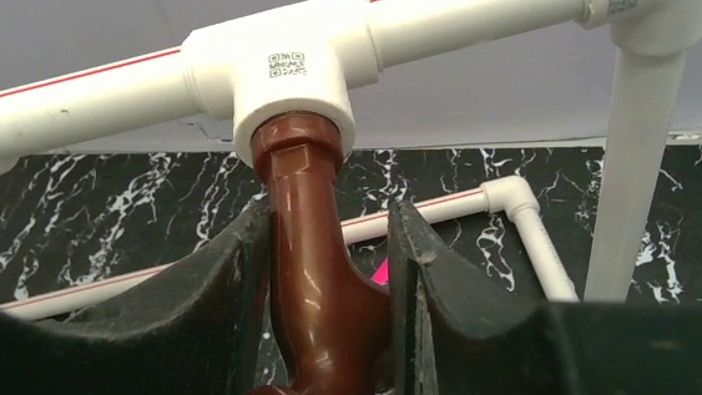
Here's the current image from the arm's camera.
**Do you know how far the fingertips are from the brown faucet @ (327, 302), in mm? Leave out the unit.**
30

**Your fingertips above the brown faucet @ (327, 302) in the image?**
yes

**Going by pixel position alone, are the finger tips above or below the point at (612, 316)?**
above

